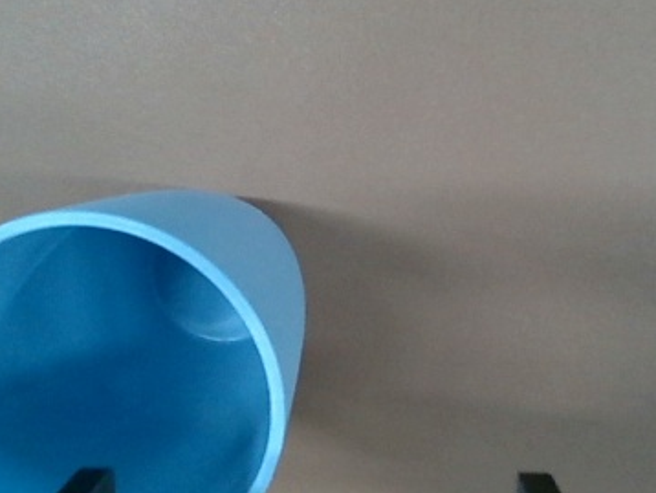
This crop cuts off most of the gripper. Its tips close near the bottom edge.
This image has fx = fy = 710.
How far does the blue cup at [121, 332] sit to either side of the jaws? Left by 6.8cm.
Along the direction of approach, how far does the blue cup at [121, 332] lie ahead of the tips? 6.7cm.
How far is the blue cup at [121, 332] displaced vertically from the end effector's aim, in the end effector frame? Up by 2.0cm.
